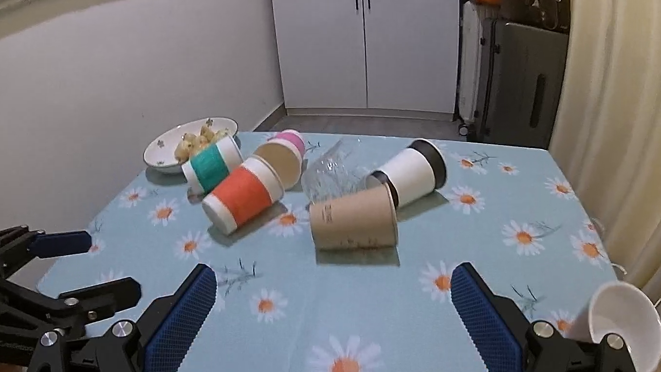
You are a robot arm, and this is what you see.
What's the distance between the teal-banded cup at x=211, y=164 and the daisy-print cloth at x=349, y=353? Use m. 0.325
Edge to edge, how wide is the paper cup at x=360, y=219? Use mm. 57
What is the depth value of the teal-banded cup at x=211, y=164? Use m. 0.422
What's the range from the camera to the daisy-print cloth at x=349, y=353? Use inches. 9.1
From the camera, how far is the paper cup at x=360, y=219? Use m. 0.301
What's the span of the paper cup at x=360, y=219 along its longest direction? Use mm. 88
